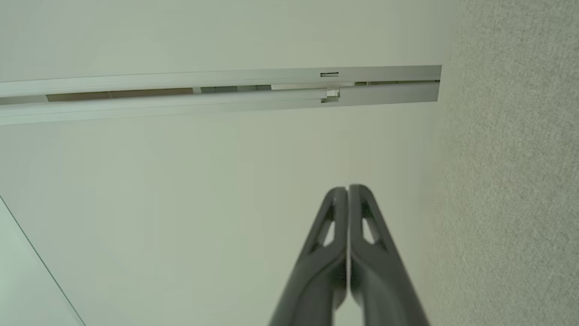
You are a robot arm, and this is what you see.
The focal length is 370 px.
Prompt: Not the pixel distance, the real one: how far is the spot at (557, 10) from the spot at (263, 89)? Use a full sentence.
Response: Taking depth into account, the spot at (557, 10) and the spot at (263, 89) are 598 mm apart.

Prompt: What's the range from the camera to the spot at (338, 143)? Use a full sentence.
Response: In camera coordinates, the spot at (338, 143) has a depth of 783 mm.

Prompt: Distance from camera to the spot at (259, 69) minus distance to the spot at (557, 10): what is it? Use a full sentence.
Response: The spot at (259, 69) is farther from the camera than the spot at (557, 10) by 531 mm.

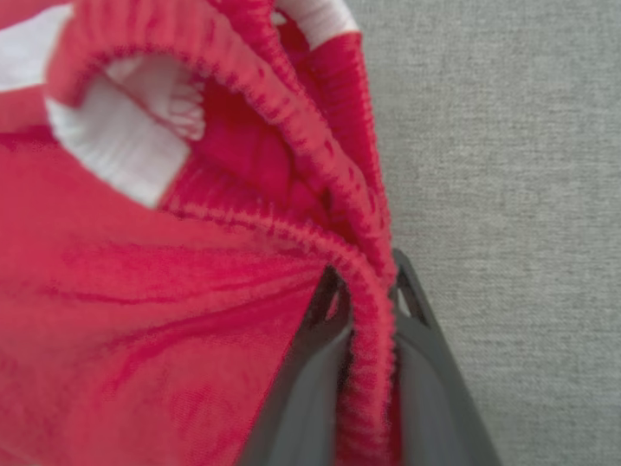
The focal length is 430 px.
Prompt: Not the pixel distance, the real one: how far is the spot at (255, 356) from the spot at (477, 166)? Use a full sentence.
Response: Taking depth into account, the spot at (255, 356) and the spot at (477, 166) are 87 mm apart.

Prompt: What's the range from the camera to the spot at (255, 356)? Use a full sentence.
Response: In camera coordinates, the spot at (255, 356) has a depth of 126 mm.

